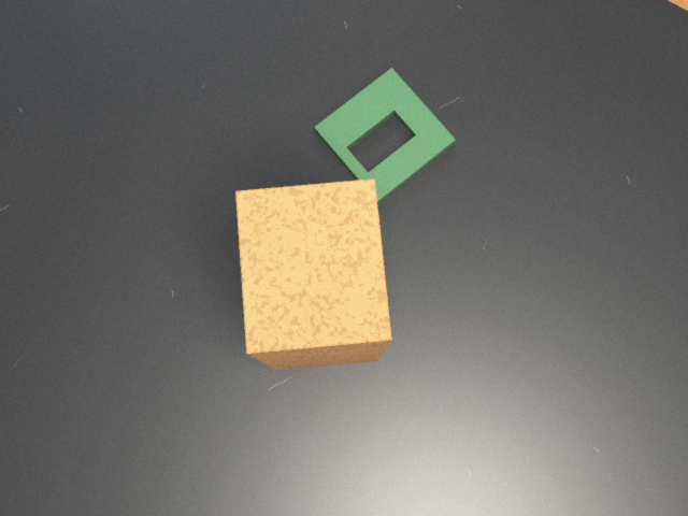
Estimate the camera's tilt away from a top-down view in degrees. 11
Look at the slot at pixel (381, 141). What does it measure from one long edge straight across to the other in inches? 1
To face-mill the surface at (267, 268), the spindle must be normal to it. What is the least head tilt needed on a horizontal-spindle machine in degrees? 90
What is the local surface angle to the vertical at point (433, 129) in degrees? 90
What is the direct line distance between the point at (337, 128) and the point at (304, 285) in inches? 9
